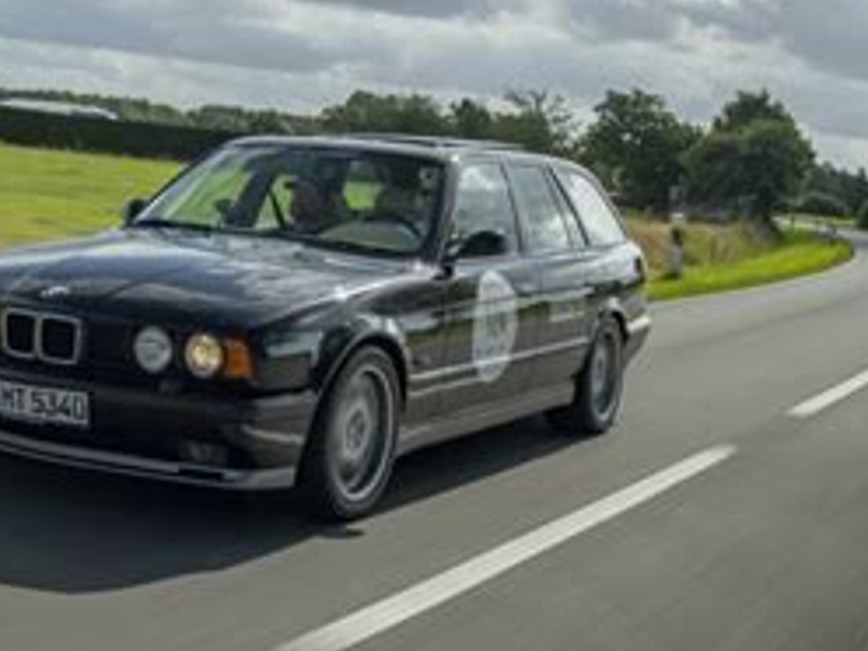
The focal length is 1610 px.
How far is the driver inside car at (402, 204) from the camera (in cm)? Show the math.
Edge pixels: (379, 197), (431, 218)
True size ≈ 25.5 cm
Apparent size = sqrt((431 - 379)^2 + (218 - 197)^2) = 56 px
Depth = focal length * true size / apparent size = 1610 * 25.5 / 56 = 733.1 cm
